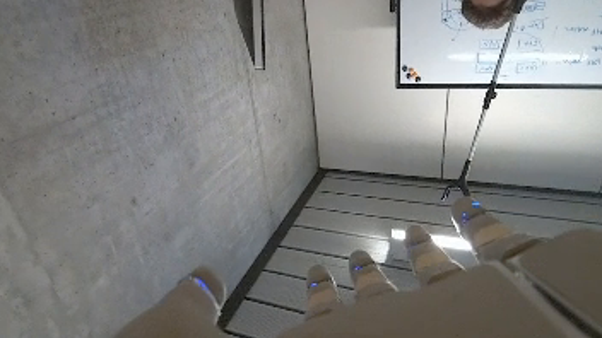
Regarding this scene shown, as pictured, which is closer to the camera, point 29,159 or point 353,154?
point 29,159

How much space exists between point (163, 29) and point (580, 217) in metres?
2.174

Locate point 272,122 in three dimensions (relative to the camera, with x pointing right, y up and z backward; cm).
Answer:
(-15.9, 23.7, -215.2)

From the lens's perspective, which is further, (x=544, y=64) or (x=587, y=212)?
(x=587, y=212)

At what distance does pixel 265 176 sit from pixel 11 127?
4.256 ft

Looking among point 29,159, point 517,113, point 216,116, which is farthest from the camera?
point 517,113

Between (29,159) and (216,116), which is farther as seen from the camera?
(216,116)

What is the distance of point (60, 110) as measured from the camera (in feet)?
3.423

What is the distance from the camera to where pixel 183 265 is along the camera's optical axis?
1.523 m

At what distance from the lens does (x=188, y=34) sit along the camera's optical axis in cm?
149.6

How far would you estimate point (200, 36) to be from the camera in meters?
1.556

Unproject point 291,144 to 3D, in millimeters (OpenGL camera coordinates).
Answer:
(-60, 138, -2405)

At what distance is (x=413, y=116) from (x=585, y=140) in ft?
3.033

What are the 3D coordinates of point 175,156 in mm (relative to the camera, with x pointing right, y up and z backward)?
(-479, 41, -1450)

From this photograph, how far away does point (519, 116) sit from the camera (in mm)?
2155

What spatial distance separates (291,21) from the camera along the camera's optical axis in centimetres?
230.2

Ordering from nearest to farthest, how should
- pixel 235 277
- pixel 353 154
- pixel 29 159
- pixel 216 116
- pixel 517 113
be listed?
pixel 29 159
pixel 216 116
pixel 235 277
pixel 517 113
pixel 353 154

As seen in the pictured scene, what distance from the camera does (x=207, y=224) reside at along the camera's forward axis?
5.441 ft

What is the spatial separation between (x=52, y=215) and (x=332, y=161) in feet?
6.585

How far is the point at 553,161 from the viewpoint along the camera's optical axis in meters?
2.176

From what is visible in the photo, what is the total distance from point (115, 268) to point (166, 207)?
0.282m

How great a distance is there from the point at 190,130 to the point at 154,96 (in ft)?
0.698

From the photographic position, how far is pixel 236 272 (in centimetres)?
189.3
